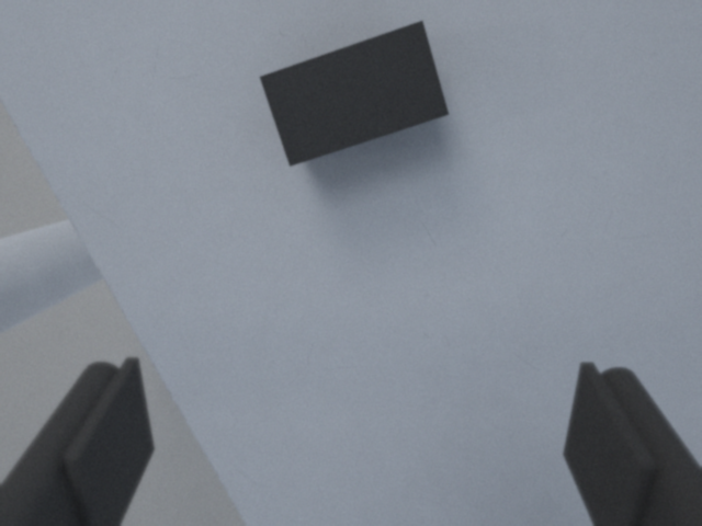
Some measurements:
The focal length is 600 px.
Is the point at x=385, y=332 positioned to the left or right of the gripper in this frame? Looks like right.
In tool terms, how much left/right and up/down until the tool tip points at the block? 0.002 metres to the left and 0.006 metres up, then it's aligned.
How do I reposition the tool tip sideways and up or down so it's aimed at the point at x=410, y=80? Shift 0.024 metres to the right and 0.012 metres up.
Determine how far the end effector tips are from the point at x=263, y=284. That's about 0.295 metres.
How far ahead of the fingertips, along the gripper's axis, is the block? 0.231 metres ahead.
